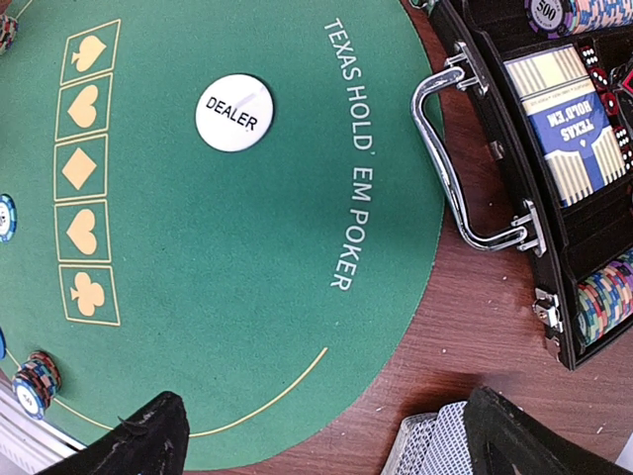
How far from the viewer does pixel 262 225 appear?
0.626 feet

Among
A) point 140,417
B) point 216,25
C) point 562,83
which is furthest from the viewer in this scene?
point 216,25

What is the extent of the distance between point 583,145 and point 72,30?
0.373m

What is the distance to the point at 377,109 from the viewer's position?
0.597 feet

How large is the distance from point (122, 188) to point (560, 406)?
363mm

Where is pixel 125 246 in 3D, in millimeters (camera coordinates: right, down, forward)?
(-129, 8, 196)

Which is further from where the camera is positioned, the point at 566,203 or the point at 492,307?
the point at 492,307

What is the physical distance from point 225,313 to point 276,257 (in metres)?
0.048

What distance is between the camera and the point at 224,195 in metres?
0.190

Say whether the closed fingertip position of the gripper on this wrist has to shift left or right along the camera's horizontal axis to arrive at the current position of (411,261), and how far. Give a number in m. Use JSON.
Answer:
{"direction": "right", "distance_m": 0.051}

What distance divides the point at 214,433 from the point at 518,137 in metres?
0.273

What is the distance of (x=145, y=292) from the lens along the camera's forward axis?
19.8 cm

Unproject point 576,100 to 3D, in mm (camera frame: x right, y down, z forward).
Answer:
(154, -81, 151)

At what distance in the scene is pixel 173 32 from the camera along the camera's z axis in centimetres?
18.1

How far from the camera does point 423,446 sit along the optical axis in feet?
0.575

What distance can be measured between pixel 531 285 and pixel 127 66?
1.019 feet

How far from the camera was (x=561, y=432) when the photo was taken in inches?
7.86

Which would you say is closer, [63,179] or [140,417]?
[140,417]

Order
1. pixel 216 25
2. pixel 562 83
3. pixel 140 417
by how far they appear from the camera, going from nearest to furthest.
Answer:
pixel 140 417 < pixel 562 83 < pixel 216 25

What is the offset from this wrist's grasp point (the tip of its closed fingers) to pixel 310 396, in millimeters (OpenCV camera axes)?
(-9, 50, 108)

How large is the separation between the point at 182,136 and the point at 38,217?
144 mm

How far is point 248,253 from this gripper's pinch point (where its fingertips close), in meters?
0.118

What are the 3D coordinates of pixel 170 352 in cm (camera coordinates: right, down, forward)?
(-10.1, 7.9, 20.1)

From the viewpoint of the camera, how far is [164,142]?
0.618 feet

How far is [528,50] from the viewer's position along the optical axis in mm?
153

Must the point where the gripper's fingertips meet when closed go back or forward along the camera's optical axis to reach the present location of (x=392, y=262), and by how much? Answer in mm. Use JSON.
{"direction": "forward", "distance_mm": 98}

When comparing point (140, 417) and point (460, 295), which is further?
point (460, 295)
